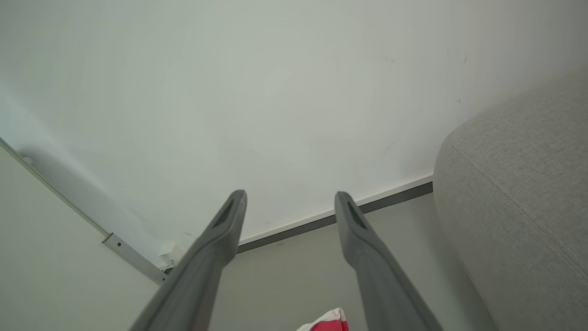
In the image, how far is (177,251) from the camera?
38.50 inches

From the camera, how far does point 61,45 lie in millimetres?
557

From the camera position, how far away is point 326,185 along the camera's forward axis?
2.418 ft

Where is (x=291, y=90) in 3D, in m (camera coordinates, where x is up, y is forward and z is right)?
(0.242, 0.578, -0.004)

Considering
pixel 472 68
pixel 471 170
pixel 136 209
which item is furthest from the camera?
pixel 136 209

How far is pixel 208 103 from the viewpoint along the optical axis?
618 mm

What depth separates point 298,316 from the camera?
0.620m

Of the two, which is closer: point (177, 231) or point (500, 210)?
point (500, 210)

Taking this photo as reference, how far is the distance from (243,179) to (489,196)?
637mm

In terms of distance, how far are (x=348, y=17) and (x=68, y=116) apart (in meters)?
0.870

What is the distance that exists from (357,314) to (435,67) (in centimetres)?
62.1

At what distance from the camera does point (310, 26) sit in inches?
19.51

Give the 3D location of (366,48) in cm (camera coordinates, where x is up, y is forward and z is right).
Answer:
(31.2, 50.8, 16.8)

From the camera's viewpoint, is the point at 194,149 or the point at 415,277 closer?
the point at 415,277

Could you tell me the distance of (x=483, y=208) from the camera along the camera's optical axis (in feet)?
0.878

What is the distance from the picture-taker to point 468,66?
50.6cm

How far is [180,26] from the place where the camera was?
0.519 m

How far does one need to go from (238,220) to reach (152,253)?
116.4cm

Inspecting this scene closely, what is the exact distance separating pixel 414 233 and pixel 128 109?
908 millimetres

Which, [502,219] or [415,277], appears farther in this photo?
[415,277]

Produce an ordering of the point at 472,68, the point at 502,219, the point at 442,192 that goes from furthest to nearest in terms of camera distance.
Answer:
the point at 472,68
the point at 442,192
the point at 502,219

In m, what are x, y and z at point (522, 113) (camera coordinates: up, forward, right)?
(0.094, 0.283, 0.306)

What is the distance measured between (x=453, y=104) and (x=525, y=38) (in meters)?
0.190
